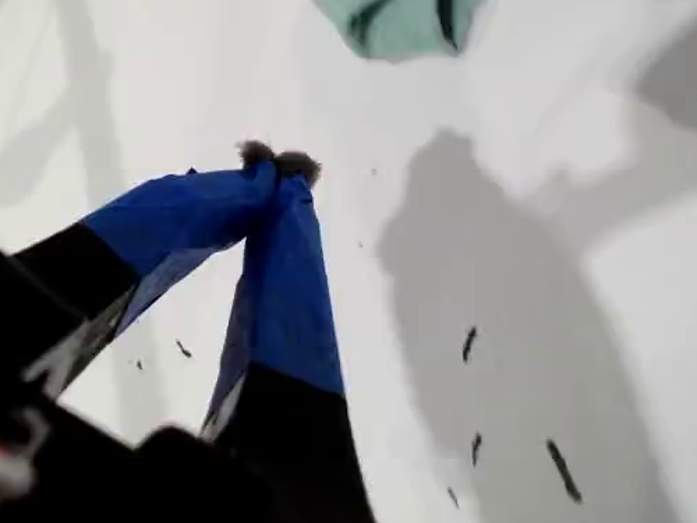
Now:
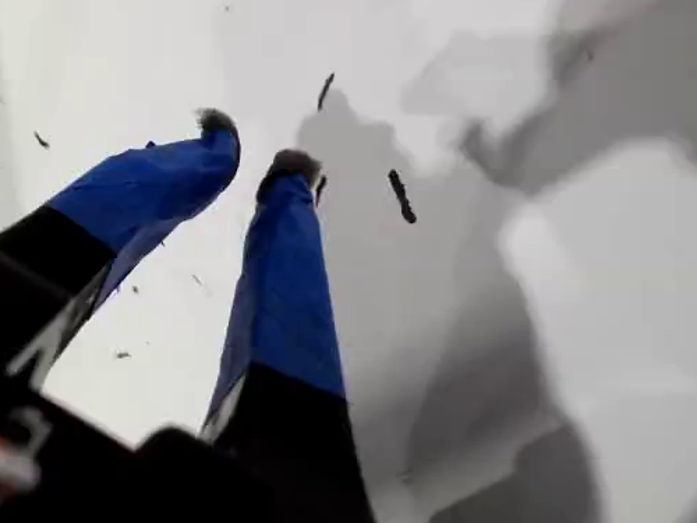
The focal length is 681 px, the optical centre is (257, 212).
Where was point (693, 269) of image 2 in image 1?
out of view
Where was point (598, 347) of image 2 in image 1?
out of view
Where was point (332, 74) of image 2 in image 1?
[472, 329]
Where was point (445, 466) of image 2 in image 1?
out of view
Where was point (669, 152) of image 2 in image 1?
out of view
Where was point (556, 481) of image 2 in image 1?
out of view
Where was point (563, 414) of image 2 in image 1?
out of view
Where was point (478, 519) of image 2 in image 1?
out of view
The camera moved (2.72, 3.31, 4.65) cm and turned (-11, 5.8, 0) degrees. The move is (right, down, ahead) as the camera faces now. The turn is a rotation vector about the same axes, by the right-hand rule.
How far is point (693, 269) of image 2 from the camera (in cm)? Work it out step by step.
Match in image 1: out of view, so can't triangulate
Depth ≈ 15.6 cm
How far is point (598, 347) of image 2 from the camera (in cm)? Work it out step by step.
Match in image 1: out of view, so can't triangulate
Depth ≈ 16.8 cm
